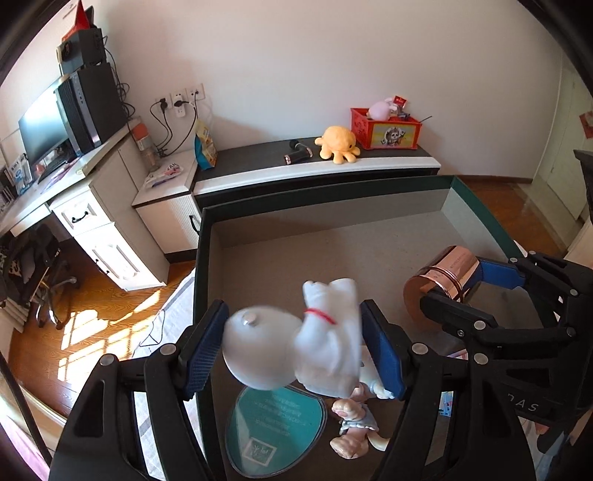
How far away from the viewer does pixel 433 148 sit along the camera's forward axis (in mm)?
1262

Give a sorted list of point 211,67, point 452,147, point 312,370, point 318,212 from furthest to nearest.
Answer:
point 452,147 > point 211,67 > point 318,212 > point 312,370

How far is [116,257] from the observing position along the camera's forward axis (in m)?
0.81

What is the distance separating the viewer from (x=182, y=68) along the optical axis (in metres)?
0.73

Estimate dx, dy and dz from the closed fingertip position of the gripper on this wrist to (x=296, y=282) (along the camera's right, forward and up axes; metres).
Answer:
(0.004, 0.068, 0.001)

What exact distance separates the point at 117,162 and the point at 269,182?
2.191 ft

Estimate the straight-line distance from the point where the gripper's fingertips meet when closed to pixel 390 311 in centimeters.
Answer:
9.5

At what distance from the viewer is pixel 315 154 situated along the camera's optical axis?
981mm

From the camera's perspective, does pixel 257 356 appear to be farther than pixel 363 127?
No

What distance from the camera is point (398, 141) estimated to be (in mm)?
984

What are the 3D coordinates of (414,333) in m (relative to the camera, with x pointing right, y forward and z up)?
(0.100, 0.157, -0.073)

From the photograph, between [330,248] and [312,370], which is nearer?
[312,370]

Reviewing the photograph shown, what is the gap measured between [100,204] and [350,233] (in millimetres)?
854

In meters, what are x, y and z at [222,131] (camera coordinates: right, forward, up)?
(-0.355, 1.026, 0.573)

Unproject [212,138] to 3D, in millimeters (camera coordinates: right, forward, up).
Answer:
(-410, 1042, 545)

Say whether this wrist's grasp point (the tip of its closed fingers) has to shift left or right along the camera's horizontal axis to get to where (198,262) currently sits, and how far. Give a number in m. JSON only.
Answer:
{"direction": "left", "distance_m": 0.067}

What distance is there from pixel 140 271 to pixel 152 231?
0.650 ft

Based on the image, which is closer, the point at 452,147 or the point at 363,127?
the point at 363,127

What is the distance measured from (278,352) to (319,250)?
0.14m

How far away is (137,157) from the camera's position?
0.85m

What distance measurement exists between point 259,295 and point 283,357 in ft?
0.36

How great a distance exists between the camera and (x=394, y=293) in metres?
0.18

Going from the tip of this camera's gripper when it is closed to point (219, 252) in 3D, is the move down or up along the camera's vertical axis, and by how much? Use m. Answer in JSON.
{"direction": "up", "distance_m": 0.026}

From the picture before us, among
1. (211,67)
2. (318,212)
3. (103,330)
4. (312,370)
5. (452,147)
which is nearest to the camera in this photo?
(312,370)

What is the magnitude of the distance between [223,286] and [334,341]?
134 mm

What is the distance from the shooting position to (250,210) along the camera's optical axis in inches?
7.90

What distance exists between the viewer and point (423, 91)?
957 mm
